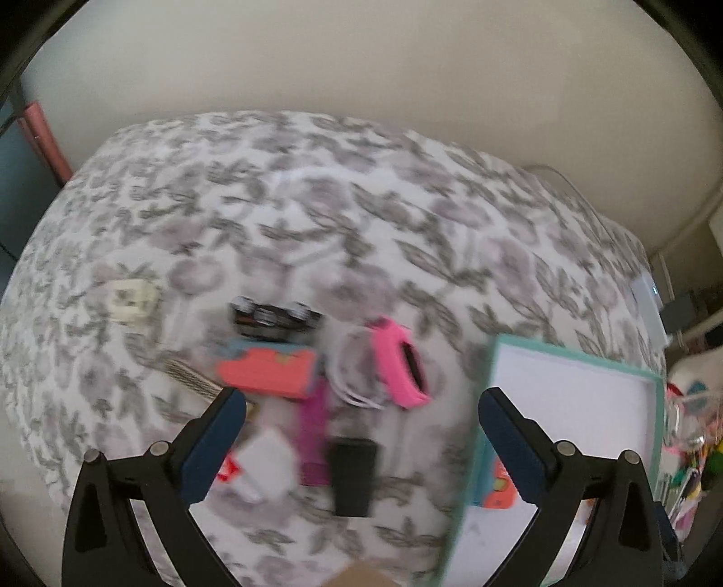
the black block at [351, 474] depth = 14.8 centimetres
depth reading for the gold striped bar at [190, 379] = 18.3 centimetres
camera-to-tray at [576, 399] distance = 20.2 centimetres
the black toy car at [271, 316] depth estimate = 19.6 centimetres
